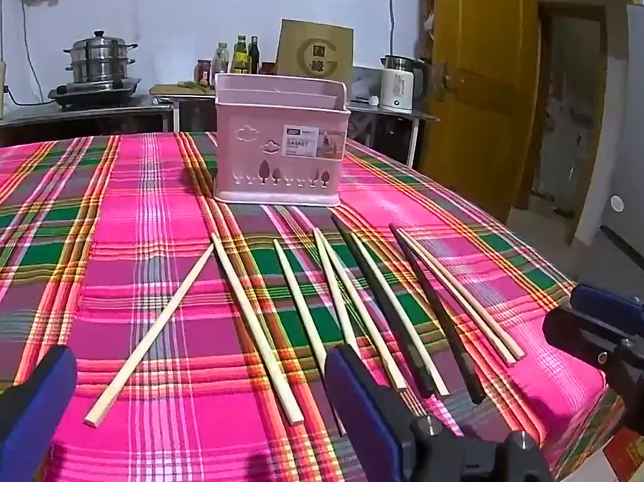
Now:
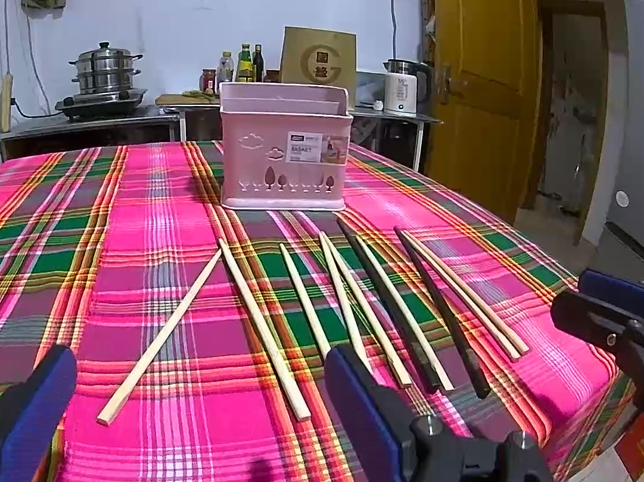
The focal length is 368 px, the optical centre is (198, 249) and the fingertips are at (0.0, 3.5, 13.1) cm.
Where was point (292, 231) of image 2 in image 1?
[285, 226]
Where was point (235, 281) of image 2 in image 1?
[227, 278]
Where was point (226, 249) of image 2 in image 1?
[218, 244]
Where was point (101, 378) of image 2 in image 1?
[89, 377]
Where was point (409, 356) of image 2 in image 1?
[404, 358]
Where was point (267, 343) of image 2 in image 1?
[260, 342]
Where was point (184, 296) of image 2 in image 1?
[175, 292]
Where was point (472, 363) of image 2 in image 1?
[468, 367]
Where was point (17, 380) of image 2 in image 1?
[5, 377]
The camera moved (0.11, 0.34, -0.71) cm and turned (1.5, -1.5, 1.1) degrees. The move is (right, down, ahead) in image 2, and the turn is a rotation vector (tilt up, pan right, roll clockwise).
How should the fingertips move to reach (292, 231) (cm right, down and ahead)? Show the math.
Same point in image 1: (285, 226)
Lens distortion: small
With the camera's turn undone = (285, 226) rotated by (-1.5, 1.5, -1.1) degrees = (295, 234)
Parallax in x = 295 - 292 = 3 px, too small to triangulate
Estimated depth ≈ 35.6 cm
Right of the camera ≈ 9.3 cm
Down from the camera ≈ -1.8 cm
From the fingertips = (right, down, depth) - fingertips = (9.3, -1.8, 35.6) - (0.0, 3.5, 13.1) = (9.3, -5.3, 22.5) cm
Between the fingers? no
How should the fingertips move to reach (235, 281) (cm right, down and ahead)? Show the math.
Same point in image 1: (227, 278)
Lens distortion: small
With the camera's turn undone = (227, 278) rotated by (-1.5, 1.5, -1.1) degrees = (237, 287)
Parallax in y = 287 - 281 = 6 px, too small to triangulate
Estimated depth ≈ 28.0 cm
Right of the camera = (x - centre x) × depth / focal length = (235 - 198) × 28.0 / 368 = 2.8 cm
Down from the camera = (y - centre y) × depth / focal length = (281 - 249) × 28.0 / 368 = 2.4 cm
From the fingertips = (right, down, depth) - fingertips = (2.8, 2.4, 28.0) - (0.0, 3.5, 13.1) = (2.8, -1.1, 14.9) cm
Between the fingers? no
